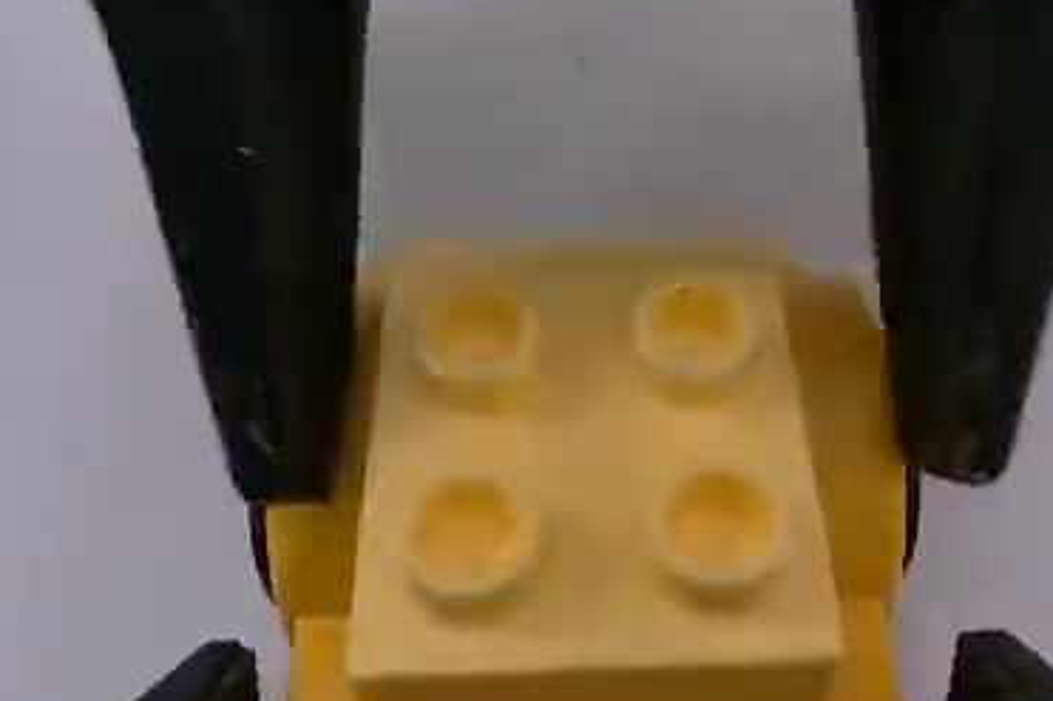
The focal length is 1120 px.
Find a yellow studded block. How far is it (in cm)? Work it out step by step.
Location: (597, 583)
Opposite edges: (364, 509), (818, 501)
Span in the image = sqrt((818 - 364)^2 + (509 - 501)^2) = 454 px
Physical span ≈ 3.2 cm
Depth = focal length * physical span / span in the image = 1120 * 3.2 / 454 = 7.9 cm
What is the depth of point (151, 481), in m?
0.13
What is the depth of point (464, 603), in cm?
7.4
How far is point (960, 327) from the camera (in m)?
0.08
